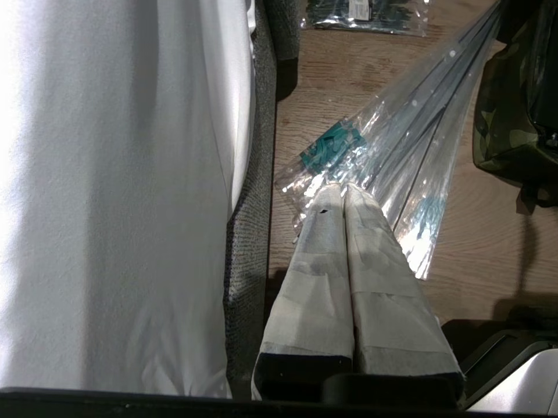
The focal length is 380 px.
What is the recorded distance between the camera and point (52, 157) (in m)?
0.113

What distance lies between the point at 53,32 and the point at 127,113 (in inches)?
1.32

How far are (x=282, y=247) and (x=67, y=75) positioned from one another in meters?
0.533

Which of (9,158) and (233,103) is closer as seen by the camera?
(9,158)

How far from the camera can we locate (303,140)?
656 mm

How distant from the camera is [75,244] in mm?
118

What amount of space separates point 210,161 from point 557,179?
541 millimetres

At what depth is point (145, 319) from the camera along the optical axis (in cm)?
16.2

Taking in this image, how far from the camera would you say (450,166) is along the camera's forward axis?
2.024 ft

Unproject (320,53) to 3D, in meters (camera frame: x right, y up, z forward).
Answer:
(0.075, 0.277, 0.668)

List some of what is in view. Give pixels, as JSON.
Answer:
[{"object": "clear umbrella", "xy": [399, 151]}]

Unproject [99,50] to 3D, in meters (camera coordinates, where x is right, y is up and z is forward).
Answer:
(-0.057, 0.050, 0.124)

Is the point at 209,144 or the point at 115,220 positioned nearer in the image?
the point at 115,220

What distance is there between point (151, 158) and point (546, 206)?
66.2 centimetres

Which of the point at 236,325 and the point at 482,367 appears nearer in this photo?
the point at 236,325

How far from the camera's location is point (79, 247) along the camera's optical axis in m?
0.120

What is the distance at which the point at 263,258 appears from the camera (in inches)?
18.76

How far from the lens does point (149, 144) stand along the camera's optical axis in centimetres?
15.5
